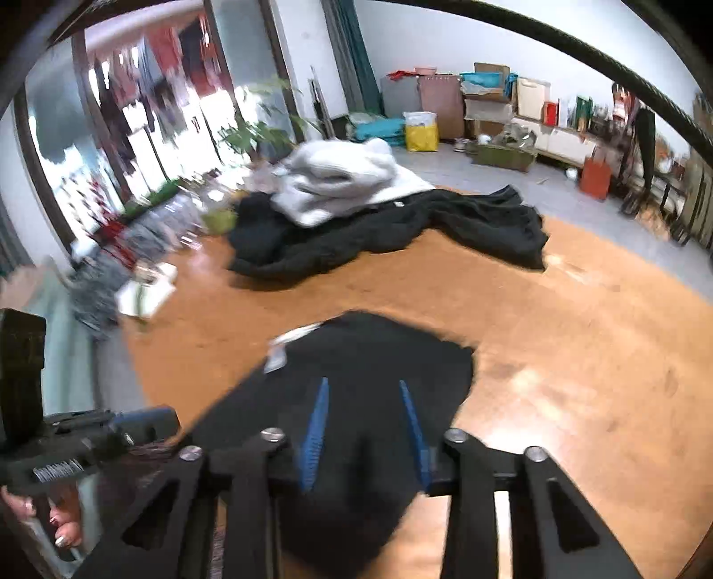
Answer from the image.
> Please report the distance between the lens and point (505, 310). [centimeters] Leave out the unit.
30.0
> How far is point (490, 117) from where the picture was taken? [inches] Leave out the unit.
63.2
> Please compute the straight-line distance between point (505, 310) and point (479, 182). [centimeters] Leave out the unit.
166.7
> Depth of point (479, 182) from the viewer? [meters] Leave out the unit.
1.581
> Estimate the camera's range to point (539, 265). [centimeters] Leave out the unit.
33.1
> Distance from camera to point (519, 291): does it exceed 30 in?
No.
